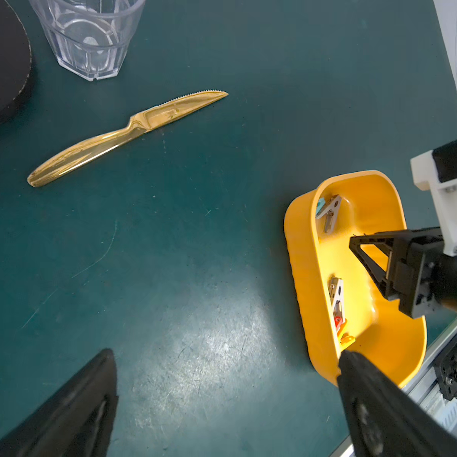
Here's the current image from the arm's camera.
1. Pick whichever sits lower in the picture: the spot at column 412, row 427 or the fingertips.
In the picture, the spot at column 412, row 427 appears lower than the fingertips.
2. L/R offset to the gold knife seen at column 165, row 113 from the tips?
Roughly 7.1 cm to the left for the gold knife seen at column 165, row 113.
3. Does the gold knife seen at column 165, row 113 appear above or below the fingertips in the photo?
The gold knife seen at column 165, row 113 appears above the fingertips in the photo.
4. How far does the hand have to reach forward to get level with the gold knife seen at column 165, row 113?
22.6 cm in the pointing direction.
